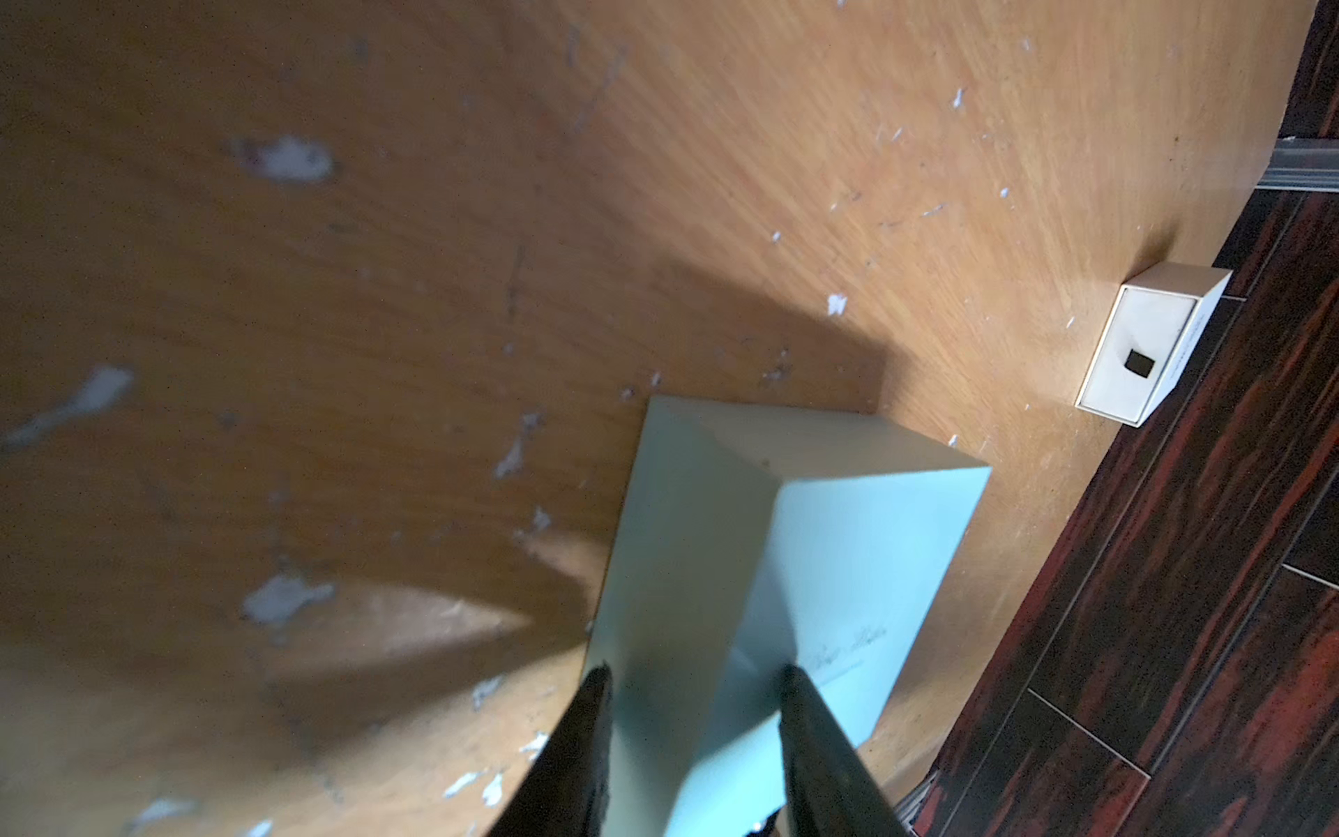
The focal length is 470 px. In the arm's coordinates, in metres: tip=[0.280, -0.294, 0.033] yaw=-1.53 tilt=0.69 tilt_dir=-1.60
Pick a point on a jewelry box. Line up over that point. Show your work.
Jewelry box: pixel (834, 552)
Going straight down, the gripper lands at: (680, 685)
Gap right in the picture ≈ 0.023 m
Gap up in the picture ≈ 0.031 m
Picture right, in the arm's axes = (cos(yaw), sin(yaw)) = (cos(-1.53), sin(-1.53)) = (0.041, -0.999)
Picture up, in the arm's axes = (-sin(yaw), cos(yaw)) = (0.999, 0.041)
Move = gap right × picture right + gap up × picture up = 0.023 × (0.041, -0.999) + 0.031 × (0.999, 0.041) = (0.032, -0.022) m
Target = tip + move = (0.280, -0.294) + (0.032, -0.022) = (0.312, -0.316) m
Length of the move = √(0.032² + (-0.022)²) = 0.039 m
Lined up to begin with (within 0.02 m)? 0.039 ≥ 0.02, so no
